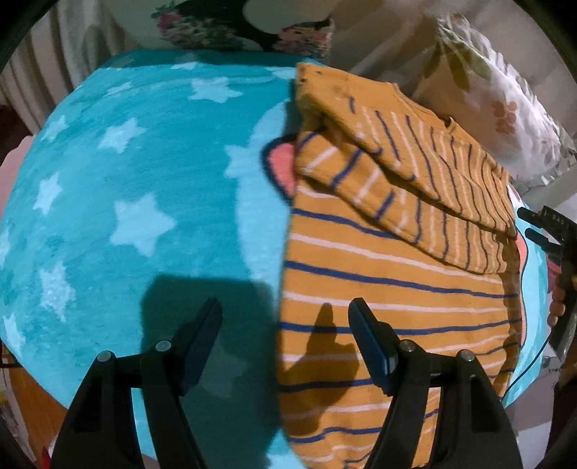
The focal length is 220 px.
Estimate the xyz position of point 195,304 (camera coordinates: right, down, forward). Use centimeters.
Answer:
(-6.4, 4.6, 14.5)

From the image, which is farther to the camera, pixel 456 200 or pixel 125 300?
pixel 456 200

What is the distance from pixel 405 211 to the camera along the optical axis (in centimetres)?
18.1

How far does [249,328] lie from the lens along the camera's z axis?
148 millimetres

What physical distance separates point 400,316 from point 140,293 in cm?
20.9

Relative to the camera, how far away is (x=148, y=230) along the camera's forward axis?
15.2cm

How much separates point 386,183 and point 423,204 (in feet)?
0.178

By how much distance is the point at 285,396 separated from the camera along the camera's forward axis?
127mm

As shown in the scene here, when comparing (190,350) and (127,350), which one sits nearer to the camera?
(190,350)

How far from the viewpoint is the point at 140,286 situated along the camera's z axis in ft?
0.458

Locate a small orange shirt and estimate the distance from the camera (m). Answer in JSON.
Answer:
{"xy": [390, 274], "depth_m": 0.171}

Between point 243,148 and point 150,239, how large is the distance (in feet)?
0.370

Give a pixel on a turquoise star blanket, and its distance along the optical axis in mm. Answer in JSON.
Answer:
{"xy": [119, 188], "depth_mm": 156}

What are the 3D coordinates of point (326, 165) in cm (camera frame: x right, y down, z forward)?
(3.3, -6.0, 17.2)

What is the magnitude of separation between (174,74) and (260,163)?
19.7 cm

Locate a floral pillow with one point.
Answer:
[230,25]

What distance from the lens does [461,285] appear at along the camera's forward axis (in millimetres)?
187

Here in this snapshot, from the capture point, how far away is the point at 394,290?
0.168 meters

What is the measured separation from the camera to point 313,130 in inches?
7.19

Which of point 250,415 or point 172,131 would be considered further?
point 172,131
